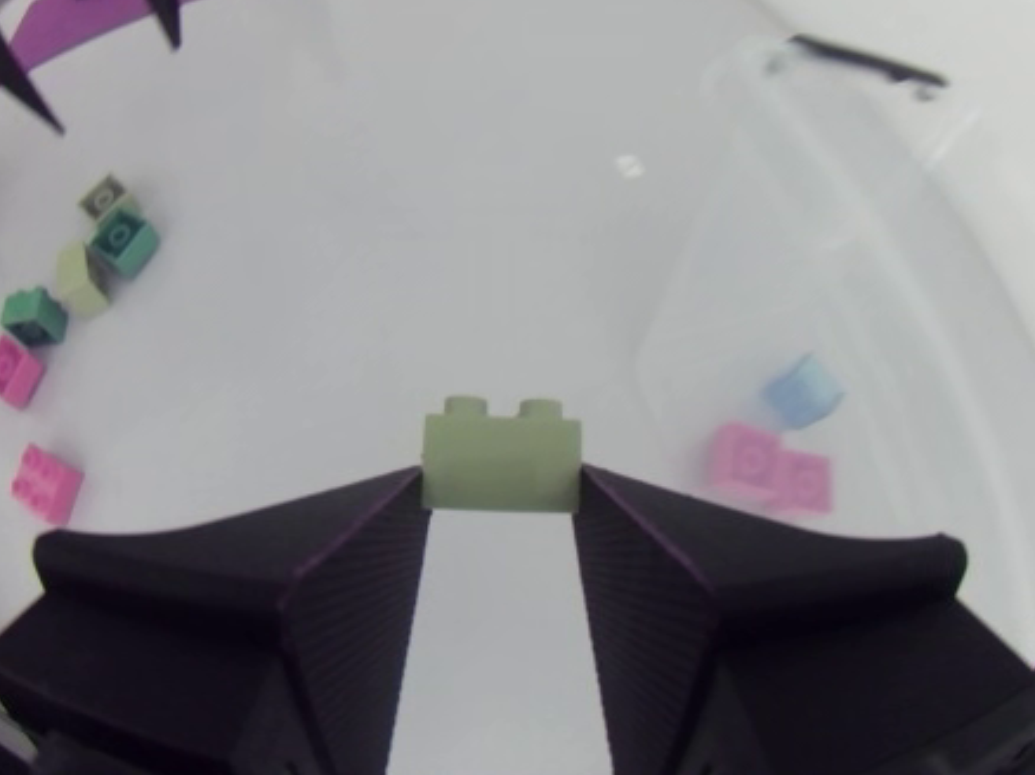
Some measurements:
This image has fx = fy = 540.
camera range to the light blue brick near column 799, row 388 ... 146 mm
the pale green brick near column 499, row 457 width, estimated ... 18 mm
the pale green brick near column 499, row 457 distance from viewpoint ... 100 mm
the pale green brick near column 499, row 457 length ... 30 mm
